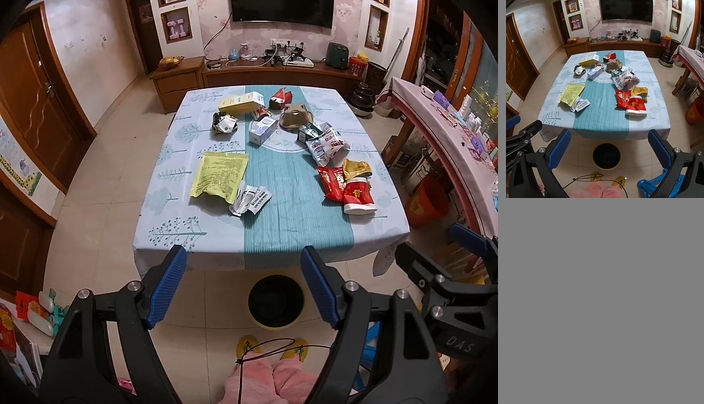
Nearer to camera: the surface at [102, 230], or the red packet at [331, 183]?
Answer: red packet at [331, 183]
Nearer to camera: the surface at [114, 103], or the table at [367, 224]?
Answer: table at [367, 224]
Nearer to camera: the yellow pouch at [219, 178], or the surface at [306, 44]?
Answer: yellow pouch at [219, 178]
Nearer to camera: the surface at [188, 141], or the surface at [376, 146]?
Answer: surface at [188, 141]
